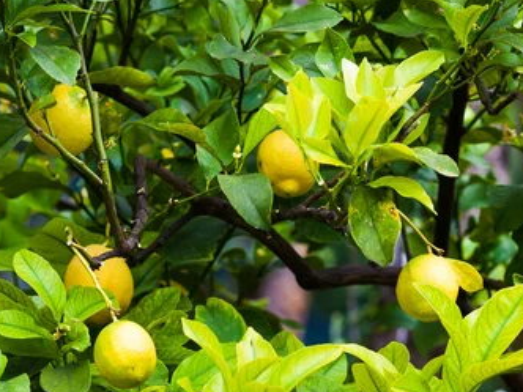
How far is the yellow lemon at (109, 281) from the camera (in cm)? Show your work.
Endpoints: (85, 250), (127, 309)
Actual span ~ 7.3 cm
Span in pixels = sqrt((127 - 85)**2 + (309 - 250)**2) = 72 px
Focal length ~ 3000 px
Depth = focal length * actual span / span in pixels = 3000 * 7.3 / 72 = 304.2 cm
